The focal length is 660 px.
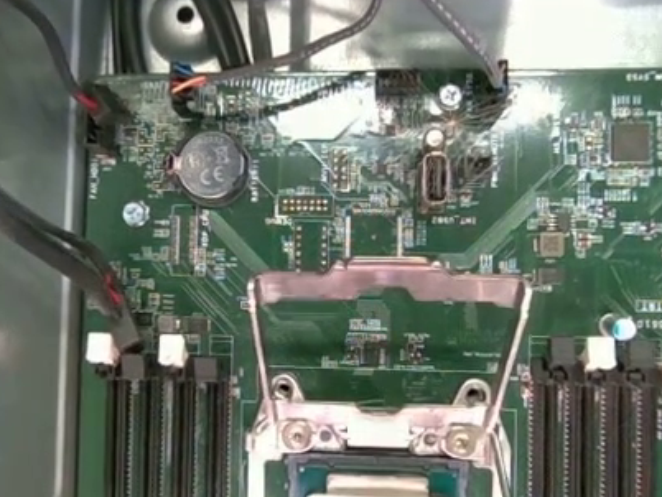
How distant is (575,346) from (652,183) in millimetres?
56

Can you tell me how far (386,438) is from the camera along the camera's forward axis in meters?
0.183

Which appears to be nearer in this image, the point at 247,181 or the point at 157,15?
the point at 247,181

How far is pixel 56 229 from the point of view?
14.6 cm

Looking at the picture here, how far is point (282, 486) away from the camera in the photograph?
7.44 inches

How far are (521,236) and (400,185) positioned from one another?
0.038 meters

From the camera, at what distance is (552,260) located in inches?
7.61

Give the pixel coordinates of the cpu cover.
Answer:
(394,274)

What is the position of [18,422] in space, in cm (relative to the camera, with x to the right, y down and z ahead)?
(-8.1, 4.5, 16.4)

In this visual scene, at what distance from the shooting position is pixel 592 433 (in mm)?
185

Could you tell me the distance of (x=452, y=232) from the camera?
19.5 centimetres

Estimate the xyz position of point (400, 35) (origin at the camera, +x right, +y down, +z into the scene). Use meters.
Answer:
(0.022, -0.069, 0.215)

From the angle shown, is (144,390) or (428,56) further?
(428,56)

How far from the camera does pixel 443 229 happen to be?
0.195 meters

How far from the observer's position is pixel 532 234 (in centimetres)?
19.4

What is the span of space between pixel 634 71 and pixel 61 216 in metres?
0.173

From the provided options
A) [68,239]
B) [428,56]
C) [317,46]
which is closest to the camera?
[68,239]

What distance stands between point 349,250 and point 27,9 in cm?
10.6
